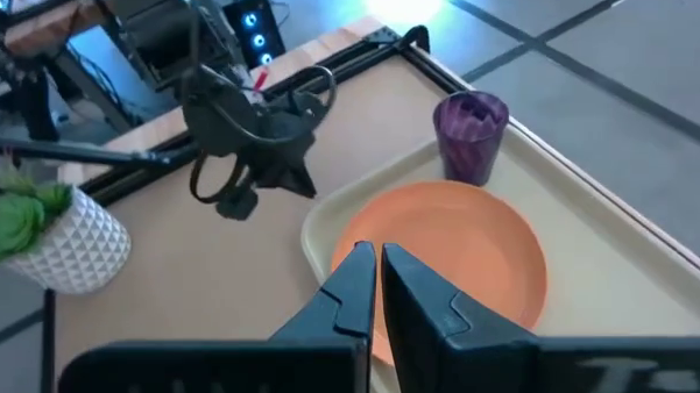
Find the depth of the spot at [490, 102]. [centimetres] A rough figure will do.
Estimated at 50 cm.
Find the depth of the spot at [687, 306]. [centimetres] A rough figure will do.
Estimated at 40 cm.
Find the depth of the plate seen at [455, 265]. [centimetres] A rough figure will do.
Estimated at 47 cm.
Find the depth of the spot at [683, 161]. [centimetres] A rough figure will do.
Estimated at 139 cm.
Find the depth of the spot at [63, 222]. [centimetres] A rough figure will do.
Estimated at 51 cm.
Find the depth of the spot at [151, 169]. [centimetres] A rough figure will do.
Estimated at 69 cm.
